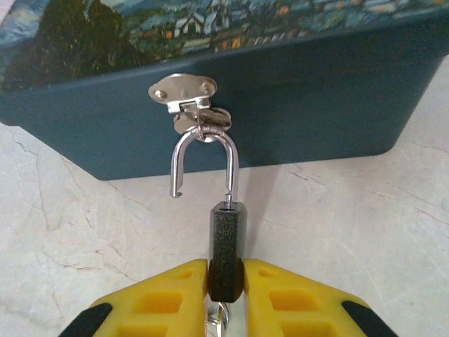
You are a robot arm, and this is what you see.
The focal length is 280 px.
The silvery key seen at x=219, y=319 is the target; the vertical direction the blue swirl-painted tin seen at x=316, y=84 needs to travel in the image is down.
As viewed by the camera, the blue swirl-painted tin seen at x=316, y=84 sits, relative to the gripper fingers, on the right.
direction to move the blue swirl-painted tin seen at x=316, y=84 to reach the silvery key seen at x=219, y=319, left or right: left
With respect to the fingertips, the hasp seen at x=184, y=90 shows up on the left side of the frame.
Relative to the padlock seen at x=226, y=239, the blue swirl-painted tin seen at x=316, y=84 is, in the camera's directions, 2.9 cm right, 5.0 cm up and 0.1 cm forward.
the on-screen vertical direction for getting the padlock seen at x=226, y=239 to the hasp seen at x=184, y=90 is up
